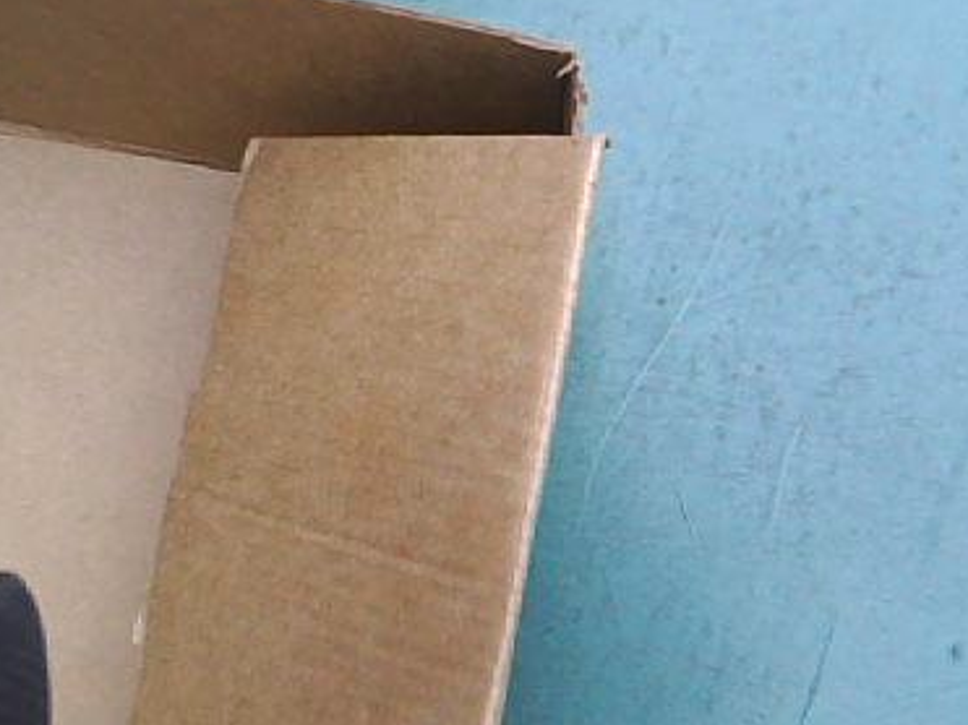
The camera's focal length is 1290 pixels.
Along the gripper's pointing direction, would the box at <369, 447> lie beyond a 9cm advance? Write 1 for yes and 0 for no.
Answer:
1
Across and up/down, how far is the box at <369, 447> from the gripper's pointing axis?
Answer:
2.9cm to the left and 3.0cm down
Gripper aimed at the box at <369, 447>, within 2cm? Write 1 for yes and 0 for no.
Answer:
0
